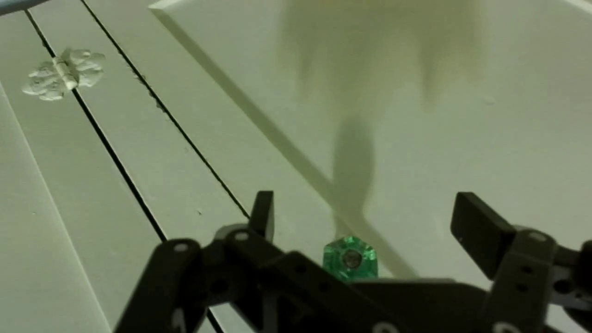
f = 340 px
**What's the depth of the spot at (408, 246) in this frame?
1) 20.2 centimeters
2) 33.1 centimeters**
1) 20.2 centimeters

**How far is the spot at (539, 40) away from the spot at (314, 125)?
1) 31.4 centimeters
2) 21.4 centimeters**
2) 21.4 centimeters

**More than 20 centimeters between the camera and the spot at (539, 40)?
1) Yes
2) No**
1) Yes

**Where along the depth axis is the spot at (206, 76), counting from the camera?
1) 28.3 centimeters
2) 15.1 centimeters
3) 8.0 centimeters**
1) 28.3 centimeters

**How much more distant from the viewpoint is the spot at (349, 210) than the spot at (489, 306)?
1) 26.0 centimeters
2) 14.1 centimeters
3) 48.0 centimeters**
2) 14.1 centimeters

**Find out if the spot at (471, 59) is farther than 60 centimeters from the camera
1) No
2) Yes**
1) No

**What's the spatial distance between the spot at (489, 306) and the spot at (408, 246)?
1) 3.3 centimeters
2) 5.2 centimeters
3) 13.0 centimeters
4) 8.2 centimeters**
3) 13.0 centimeters

